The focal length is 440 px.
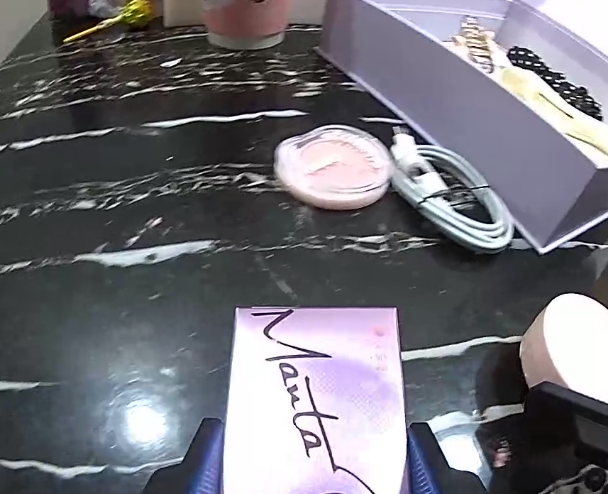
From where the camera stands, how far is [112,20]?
1.022ft

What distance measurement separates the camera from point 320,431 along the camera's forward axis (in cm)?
10.6

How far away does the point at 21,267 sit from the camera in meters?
0.16

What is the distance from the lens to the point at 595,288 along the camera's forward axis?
0.620ft

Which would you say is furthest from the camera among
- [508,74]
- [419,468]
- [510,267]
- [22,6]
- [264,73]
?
[22,6]

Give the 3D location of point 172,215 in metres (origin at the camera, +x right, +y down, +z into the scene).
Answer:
(-0.057, -0.015, 0.186)

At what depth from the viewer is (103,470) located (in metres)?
0.11

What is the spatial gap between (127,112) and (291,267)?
15.1cm

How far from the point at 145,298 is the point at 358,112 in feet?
0.56

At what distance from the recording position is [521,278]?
0.608ft

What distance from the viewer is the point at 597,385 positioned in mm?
117

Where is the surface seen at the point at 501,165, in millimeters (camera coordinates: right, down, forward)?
(100, -45, 205)

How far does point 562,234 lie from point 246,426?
0.19 meters

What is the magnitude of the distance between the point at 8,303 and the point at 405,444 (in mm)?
158

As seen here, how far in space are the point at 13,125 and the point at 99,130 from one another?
72 millimetres

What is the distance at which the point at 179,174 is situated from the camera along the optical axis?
20.4 centimetres

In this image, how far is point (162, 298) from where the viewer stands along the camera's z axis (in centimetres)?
15.7

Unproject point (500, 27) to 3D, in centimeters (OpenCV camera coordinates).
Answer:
(19.7, -23.5, 37.8)

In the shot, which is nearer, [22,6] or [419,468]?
[419,468]

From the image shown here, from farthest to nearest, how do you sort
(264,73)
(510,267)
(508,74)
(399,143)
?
(508,74)
(264,73)
(399,143)
(510,267)

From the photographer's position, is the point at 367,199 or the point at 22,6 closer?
the point at 367,199

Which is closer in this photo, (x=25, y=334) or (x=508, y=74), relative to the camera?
(x=25, y=334)
